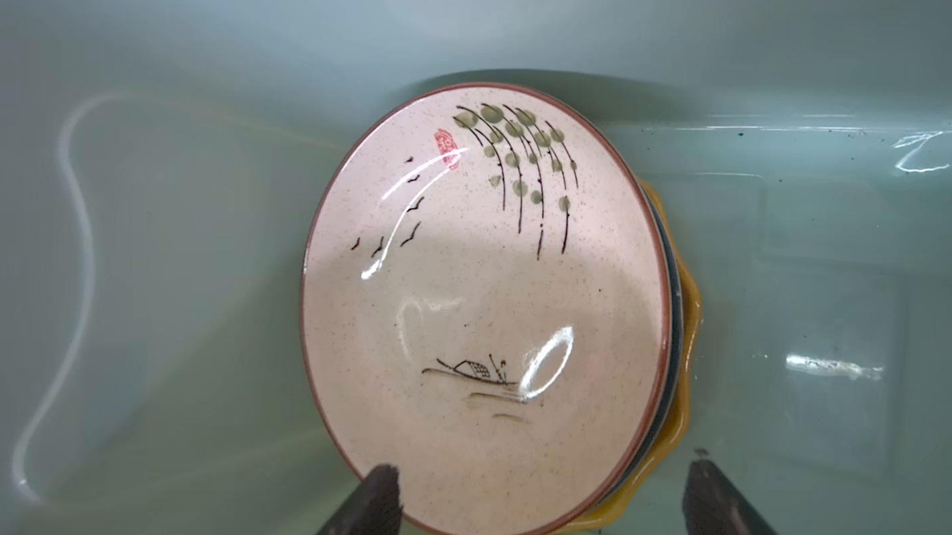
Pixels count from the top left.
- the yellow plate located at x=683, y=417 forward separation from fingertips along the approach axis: 75 mm.
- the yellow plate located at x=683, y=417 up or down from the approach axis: Down.
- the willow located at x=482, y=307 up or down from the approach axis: Down.
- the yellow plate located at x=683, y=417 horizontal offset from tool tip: Right: 63 mm.
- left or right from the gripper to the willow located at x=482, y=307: Left.
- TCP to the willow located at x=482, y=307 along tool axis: 115 mm.
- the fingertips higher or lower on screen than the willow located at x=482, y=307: Lower.
